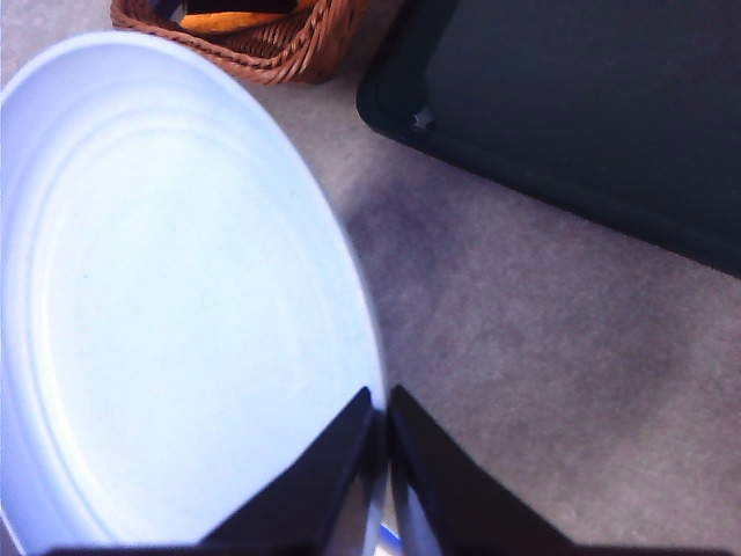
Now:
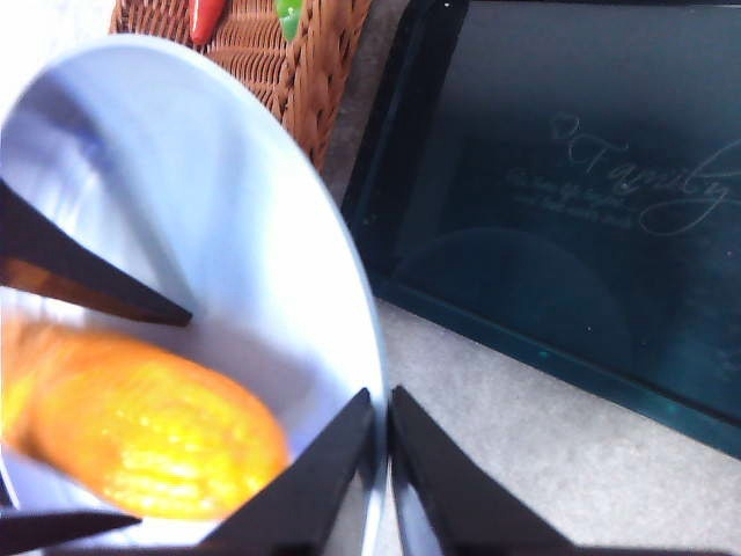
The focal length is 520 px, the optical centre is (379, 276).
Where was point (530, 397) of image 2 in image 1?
[510, 212]
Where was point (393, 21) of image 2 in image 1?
out of view
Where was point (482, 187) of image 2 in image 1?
[496, 56]
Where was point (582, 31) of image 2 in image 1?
out of view
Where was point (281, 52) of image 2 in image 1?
out of view
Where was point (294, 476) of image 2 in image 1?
on the gripper
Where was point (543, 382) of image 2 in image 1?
[522, 201]
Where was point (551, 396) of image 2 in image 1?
[527, 211]
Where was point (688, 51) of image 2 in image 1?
out of view
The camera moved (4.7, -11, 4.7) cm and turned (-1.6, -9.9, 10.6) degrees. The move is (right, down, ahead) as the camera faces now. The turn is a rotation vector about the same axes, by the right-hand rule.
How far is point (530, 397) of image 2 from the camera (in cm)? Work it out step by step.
In image 1: (510, 212)
Lens distortion: small
With the camera's turn undone = (510, 212) rotated by (1.6, 9.9, -10.6) degrees = (595, 160)
Parallax in y = 160 − 397 = -237 px
Pixels from centre = 160 − 276 = -116 px
Depth = (focal length × move down − pixels from centre × move ahead) / parallax = (520 × (-11) − (-116) × 4.7) / (-237) = (-5720 − (-545.2)) / (-237) = -5174.8 / (-237) = 21.8 cm
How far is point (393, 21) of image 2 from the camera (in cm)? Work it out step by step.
In image 1: out of view, so can't triangulate
Depth ≈ 28.4 cm
